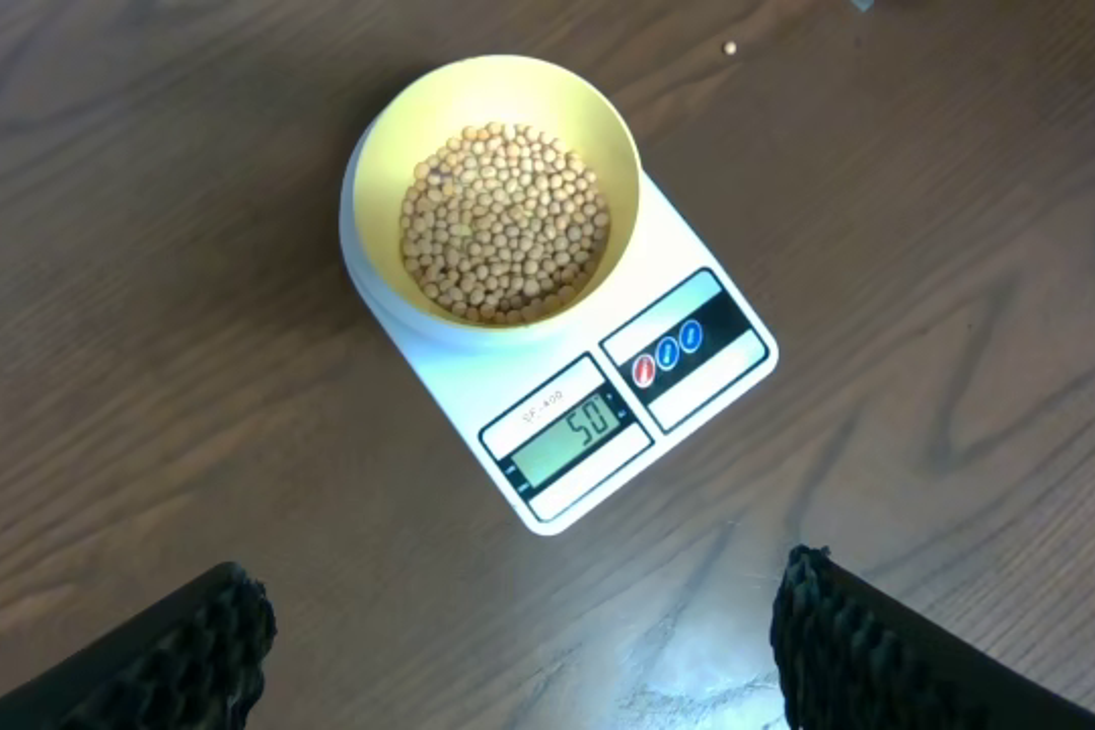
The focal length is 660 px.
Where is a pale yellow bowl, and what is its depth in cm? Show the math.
Position in the image: (514, 90)
Edge pixels: (353, 193), (637, 193)
Size in pixels = 637 - 353 = 284 px
Actual size ≈ 11.8 cm
Depth = focal length · actual size / size in pixels = 660 · 11.8 / 284 = 27.4 cm
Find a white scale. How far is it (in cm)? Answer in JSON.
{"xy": [568, 408], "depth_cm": 31.7}
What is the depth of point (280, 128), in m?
0.37
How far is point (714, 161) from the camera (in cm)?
35.7
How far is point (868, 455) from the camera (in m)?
0.33
